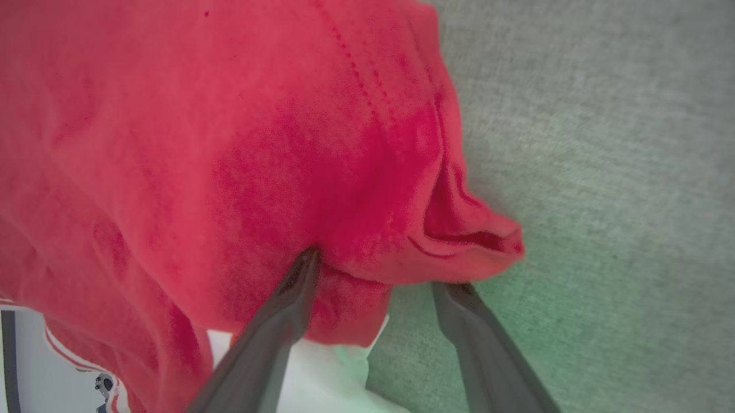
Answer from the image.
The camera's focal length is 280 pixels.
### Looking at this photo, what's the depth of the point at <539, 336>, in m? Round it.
0.09 m

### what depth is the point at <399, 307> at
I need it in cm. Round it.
11 cm

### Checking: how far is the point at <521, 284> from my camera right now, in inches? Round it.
4 in

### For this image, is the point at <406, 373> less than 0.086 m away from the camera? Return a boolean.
false

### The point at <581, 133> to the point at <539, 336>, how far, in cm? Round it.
6 cm

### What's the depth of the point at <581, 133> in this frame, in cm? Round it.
7 cm

